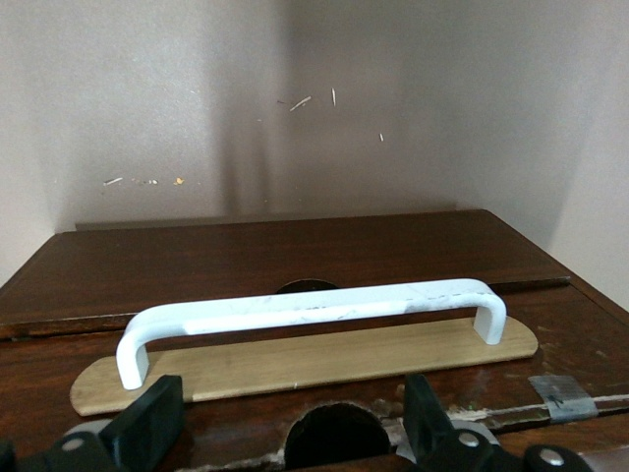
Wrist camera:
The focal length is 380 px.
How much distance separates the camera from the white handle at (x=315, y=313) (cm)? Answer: 15.1 cm
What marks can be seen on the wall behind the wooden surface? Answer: The wall has several small scratches or chips on it.
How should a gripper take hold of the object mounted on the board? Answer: By the middle of its raised bar
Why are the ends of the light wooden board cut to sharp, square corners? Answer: The ends of the light wooden board are rounded, not square.
